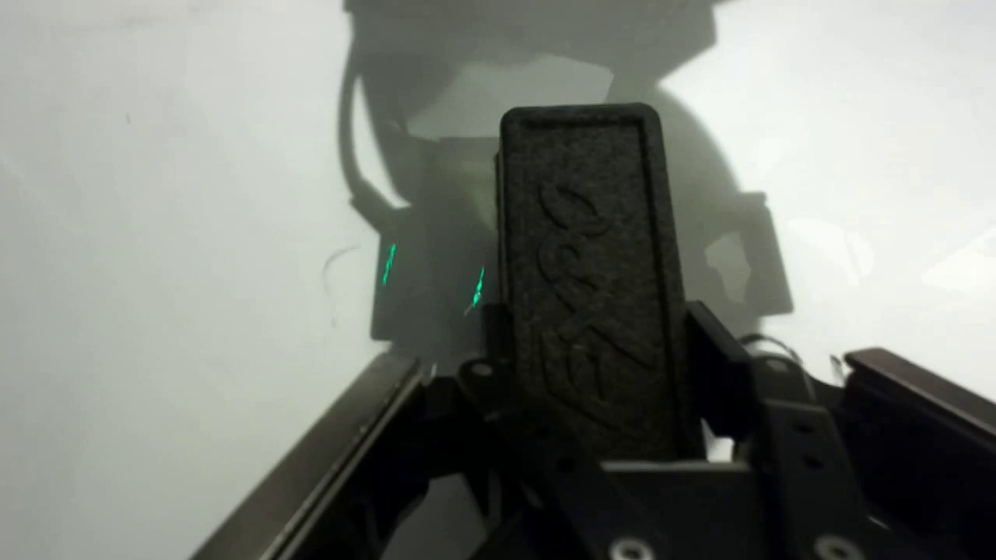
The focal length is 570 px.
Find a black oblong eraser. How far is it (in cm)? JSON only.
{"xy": [595, 257], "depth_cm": 15.5}
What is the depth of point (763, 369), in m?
0.12
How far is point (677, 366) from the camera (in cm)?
14.5
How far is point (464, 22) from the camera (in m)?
0.27
